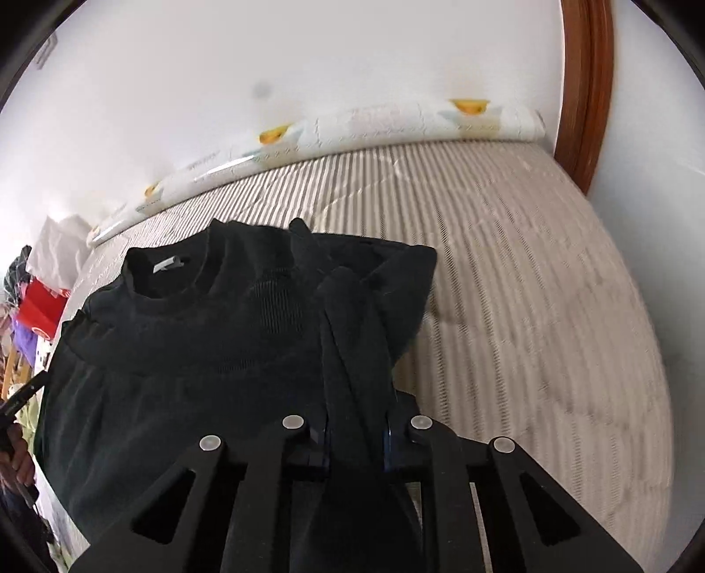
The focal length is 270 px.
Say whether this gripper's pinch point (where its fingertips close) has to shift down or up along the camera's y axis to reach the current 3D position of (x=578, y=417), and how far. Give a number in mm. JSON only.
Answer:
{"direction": "down", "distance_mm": 48}

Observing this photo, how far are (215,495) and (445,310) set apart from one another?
0.593ft

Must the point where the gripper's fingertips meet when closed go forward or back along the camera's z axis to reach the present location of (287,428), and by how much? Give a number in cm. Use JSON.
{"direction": "back", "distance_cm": 5.4}

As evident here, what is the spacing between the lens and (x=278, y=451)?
6.4cm

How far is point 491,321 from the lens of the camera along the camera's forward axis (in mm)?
183

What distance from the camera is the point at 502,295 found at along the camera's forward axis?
0.625 feet

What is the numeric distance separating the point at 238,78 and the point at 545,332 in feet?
1.359

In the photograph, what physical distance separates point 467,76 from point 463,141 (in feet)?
0.298

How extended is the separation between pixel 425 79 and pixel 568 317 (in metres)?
0.290

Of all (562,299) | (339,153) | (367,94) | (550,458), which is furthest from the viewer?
(339,153)

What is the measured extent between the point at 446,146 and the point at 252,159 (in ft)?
0.832

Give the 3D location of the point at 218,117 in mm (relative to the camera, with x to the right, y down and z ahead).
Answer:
(-185, -240, 273)

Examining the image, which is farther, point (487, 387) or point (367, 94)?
point (367, 94)

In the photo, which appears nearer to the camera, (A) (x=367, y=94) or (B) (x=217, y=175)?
(A) (x=367, y=94)

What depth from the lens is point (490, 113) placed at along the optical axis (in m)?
0.256

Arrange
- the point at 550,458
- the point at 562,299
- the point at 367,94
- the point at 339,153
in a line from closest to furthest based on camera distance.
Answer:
the point at 550,458 → the point at 562,299 → the point at 367,94 → the point at 339,153

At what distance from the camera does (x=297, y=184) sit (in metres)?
0.302

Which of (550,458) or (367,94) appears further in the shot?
(367,94)

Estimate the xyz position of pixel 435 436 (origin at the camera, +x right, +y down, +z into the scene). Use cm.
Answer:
(2.3, 4.1, 7.0)

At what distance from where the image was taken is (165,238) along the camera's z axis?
1.056 ft

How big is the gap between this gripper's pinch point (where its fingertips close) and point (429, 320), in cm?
8.1

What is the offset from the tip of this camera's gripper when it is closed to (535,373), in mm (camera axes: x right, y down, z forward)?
(123, 17, 27)

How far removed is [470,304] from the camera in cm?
19.2

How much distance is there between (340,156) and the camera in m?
0.311

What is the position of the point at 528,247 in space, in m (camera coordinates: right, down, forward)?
(0.151, -0.043, 0.206)

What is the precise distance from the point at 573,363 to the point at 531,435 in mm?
63

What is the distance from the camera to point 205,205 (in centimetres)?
33.4
